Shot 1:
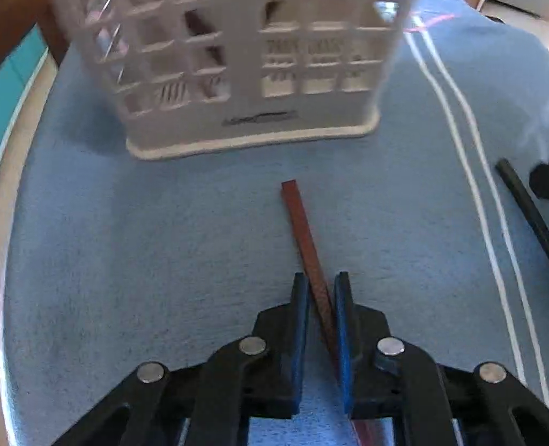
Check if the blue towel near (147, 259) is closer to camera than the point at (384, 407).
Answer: no
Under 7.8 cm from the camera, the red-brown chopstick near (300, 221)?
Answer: no
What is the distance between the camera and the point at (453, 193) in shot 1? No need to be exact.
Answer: about 15 cm
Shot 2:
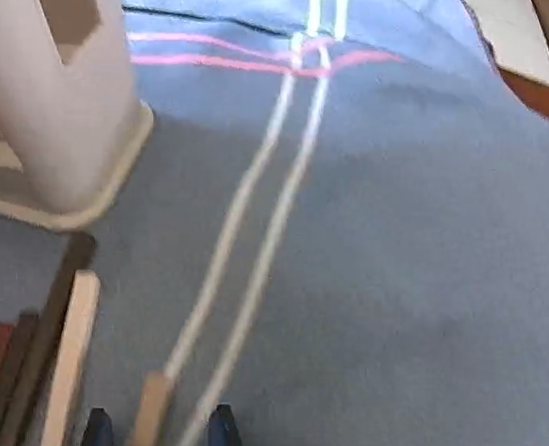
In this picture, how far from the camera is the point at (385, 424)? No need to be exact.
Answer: about 12 cm
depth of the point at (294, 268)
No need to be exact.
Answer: about 15 cm
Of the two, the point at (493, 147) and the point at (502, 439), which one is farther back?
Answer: the point at (493, 147)
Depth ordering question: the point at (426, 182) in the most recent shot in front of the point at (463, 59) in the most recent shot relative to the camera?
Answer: yes
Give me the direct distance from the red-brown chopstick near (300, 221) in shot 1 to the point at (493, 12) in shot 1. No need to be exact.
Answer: about 168 cm
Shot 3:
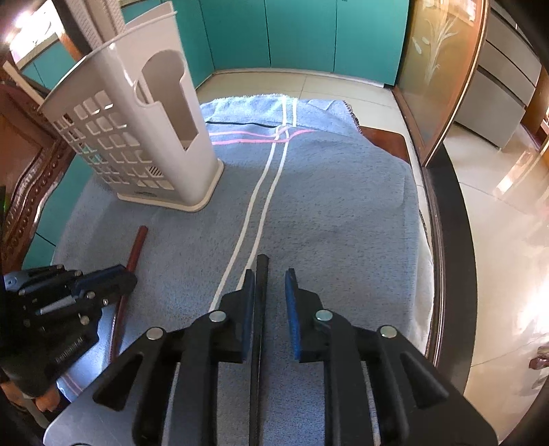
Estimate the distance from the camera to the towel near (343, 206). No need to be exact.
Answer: about 16 cm
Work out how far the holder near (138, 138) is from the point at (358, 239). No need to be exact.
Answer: about 17 cm
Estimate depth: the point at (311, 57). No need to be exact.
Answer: about 106 cm
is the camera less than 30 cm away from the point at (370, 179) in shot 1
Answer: yes
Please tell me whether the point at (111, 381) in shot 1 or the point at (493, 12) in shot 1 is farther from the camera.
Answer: the point at (493, 12) in shot 1
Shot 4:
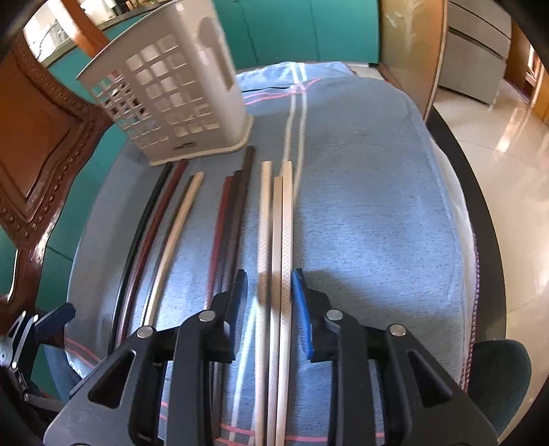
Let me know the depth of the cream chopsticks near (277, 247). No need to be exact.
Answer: about 15 cm
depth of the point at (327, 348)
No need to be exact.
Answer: about 6 cm
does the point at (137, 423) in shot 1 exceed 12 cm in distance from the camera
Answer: no
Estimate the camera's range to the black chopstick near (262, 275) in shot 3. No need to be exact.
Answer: about 15 cm
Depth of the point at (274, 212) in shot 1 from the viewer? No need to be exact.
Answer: about 15 cm
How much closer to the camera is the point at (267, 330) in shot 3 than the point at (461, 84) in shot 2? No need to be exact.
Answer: 4 cm
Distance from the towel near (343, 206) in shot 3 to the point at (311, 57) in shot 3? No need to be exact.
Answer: about 141 cm
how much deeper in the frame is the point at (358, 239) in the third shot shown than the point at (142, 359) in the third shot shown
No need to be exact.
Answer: about 10 cm
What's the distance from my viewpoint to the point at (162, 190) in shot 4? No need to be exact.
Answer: about 21 cm
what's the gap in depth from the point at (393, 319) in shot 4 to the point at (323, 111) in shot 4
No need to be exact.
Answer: about 9 cm
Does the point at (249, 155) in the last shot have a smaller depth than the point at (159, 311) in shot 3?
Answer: no
